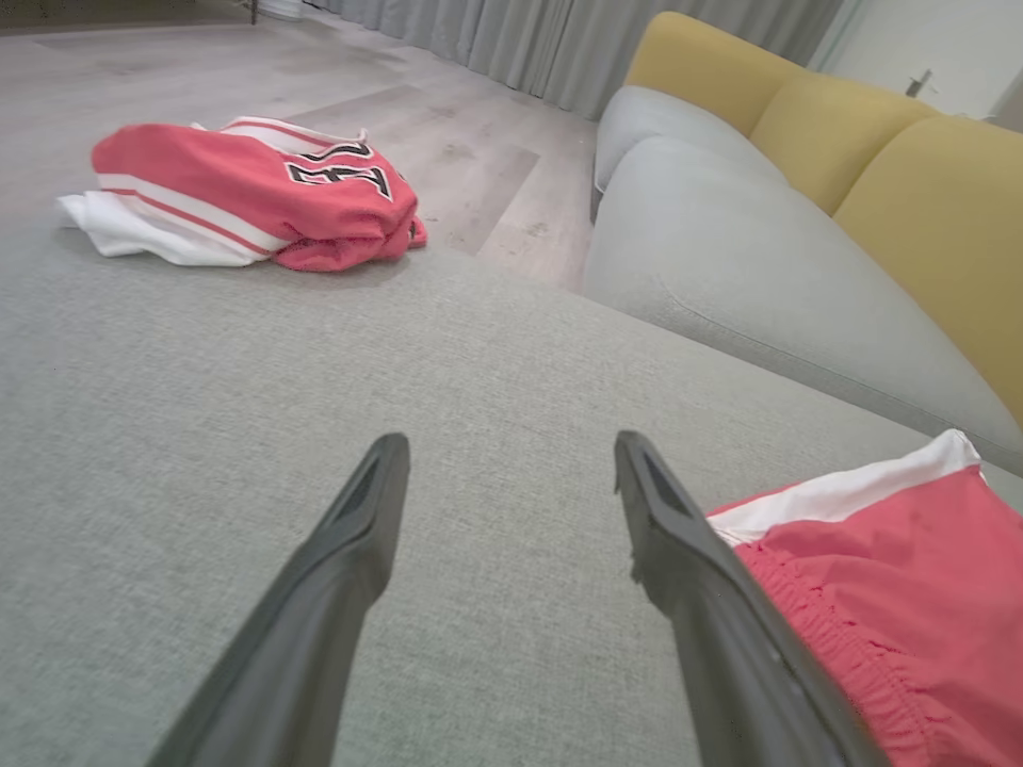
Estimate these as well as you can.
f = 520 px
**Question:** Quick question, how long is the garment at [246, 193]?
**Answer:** 19 cm

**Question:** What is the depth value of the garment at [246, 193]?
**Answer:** 29 cm

